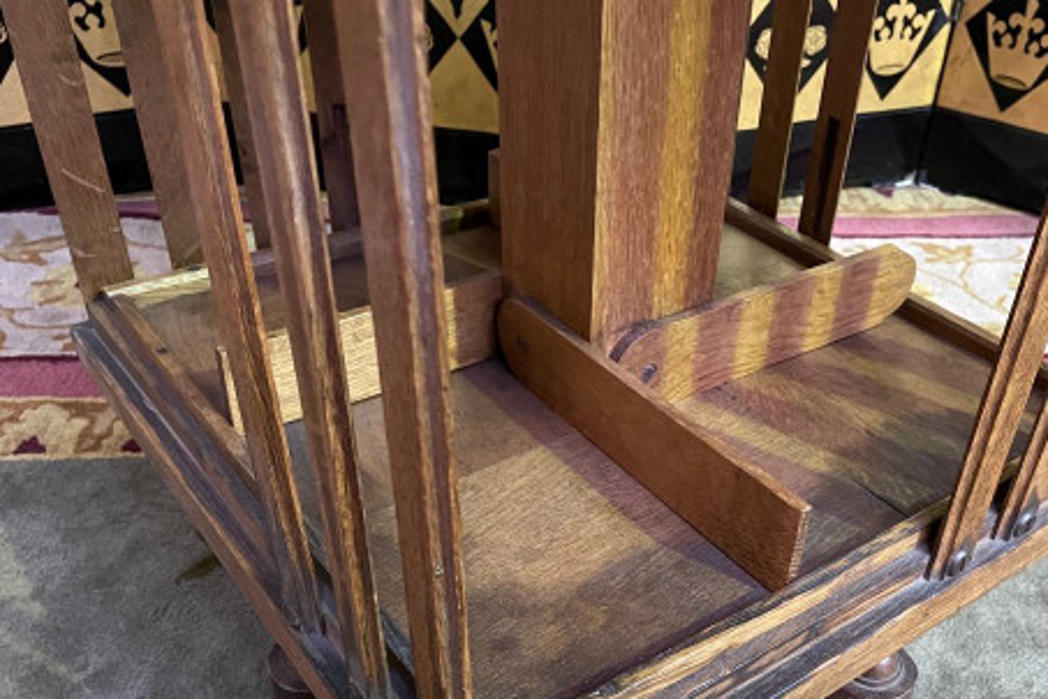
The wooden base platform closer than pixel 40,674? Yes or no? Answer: yes
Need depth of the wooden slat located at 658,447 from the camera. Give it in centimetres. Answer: approximately 86.7cm
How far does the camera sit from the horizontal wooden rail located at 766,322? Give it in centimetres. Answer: approximately 99.2cm
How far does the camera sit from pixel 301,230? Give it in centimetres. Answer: approximately 59.6cm
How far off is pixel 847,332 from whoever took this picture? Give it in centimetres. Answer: approximately 105.2cm
